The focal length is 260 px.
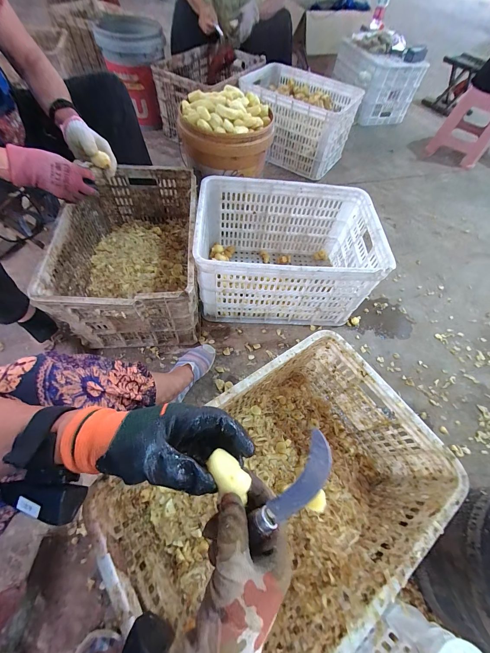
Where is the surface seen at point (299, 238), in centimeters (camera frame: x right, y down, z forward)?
(20.9, -33.9, 98.4)

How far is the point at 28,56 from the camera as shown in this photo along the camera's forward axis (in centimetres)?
56.7

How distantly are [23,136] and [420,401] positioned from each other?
4.331 feet

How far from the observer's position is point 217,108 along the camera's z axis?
2.542 feet

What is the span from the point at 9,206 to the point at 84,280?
282 millimetres

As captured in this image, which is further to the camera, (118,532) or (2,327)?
(2,327)

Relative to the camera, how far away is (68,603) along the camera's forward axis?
51.1 cm

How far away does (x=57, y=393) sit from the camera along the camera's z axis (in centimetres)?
30.8

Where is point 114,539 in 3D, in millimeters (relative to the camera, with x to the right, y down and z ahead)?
(-190, 310, 371)

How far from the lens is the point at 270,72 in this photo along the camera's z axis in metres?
1.34

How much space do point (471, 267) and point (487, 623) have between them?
3.769 feet

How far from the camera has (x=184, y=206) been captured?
0.92 metres

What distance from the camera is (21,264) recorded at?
0.84m

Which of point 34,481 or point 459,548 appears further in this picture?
point 459,548

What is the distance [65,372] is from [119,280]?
507 millimetres

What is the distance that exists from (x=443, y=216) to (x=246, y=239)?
1.03 meters

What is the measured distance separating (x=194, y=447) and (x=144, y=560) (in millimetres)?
321

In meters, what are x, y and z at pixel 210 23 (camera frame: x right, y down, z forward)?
(-0.161, -1.418, 1.195)

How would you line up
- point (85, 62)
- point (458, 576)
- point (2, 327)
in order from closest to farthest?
1. point (458, 576)
2. point (2, 327)
3. point (85, 62)

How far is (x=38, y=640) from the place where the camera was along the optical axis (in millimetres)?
481

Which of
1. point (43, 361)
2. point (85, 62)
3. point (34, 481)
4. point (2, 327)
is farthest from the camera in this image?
point (85, 62)

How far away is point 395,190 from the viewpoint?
131.5 cm
